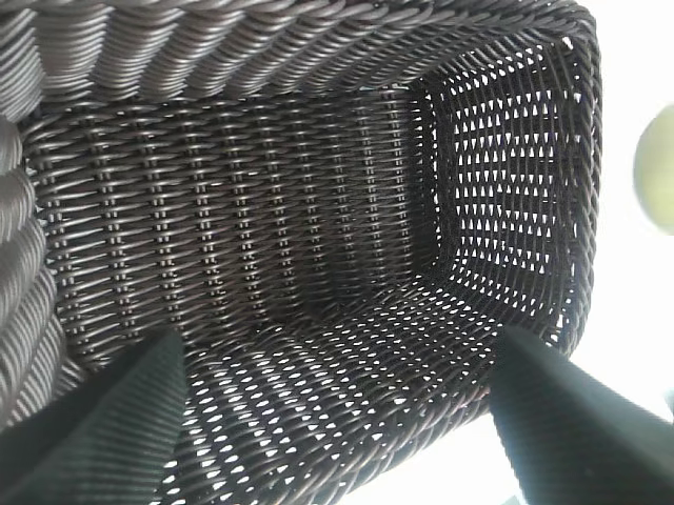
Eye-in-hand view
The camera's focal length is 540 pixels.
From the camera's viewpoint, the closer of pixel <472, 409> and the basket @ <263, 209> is pixel <472, 409>.
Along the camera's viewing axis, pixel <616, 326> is 510 mm out.
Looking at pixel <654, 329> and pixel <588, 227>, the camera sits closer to pixel <588, 227>.
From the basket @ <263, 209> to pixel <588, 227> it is 172 mm.
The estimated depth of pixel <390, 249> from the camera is 356 mm.
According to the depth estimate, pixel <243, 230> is 294 mm from the camera.
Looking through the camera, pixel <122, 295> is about 260 mm away.
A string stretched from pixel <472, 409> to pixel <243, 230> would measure 147 mm.
